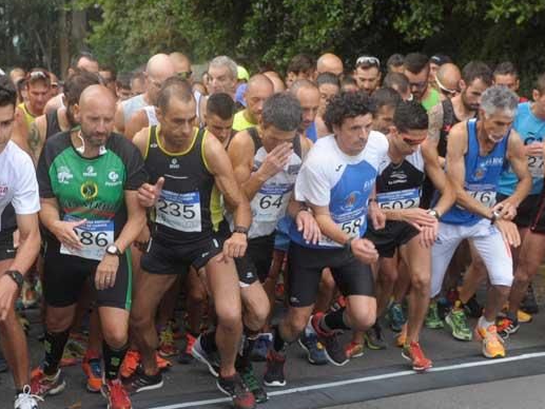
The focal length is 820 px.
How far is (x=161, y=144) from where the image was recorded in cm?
481

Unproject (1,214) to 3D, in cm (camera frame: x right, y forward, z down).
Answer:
(-154, 460, 6)

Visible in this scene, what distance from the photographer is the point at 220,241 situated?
16.3 feet

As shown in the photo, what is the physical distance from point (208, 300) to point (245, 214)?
135 centimetres

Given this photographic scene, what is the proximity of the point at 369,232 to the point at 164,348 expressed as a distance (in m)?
1.67

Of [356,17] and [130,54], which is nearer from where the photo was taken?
[356,17]

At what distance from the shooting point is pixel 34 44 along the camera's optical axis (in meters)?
40.2

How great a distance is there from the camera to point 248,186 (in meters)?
5.01

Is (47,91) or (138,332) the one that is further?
(47,91)

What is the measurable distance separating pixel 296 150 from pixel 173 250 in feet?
3.48

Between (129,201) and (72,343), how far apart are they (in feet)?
5.50

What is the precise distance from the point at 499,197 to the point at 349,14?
5.08 metres

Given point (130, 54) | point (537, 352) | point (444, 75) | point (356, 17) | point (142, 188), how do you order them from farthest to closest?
point (130, 54) > point (356, 17) > point (444, 75) > point (537, 352) > point (142, 188)

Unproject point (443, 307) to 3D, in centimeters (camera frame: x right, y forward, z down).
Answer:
(139, 686, 84)

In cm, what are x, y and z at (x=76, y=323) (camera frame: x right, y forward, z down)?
(-134, 557, 81)

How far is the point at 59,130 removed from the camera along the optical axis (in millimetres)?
5585

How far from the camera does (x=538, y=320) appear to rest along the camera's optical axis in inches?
271

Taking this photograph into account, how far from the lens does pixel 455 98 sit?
23.8 ft

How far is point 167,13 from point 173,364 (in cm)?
1404

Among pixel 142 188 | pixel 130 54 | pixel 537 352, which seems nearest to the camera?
pixel 142 188

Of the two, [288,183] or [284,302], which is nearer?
[288,183]

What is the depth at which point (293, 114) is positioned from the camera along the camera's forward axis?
4.92 metres

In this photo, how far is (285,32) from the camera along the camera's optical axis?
12.7 meters
